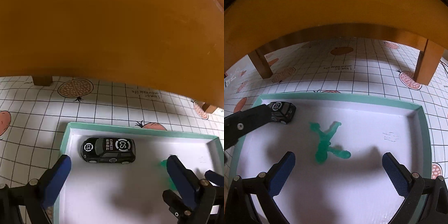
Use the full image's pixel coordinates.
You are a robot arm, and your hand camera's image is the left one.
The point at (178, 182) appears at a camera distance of 8.0 cm.
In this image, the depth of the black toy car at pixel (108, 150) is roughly 15.2 cm.
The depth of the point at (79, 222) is 10.8 cm.
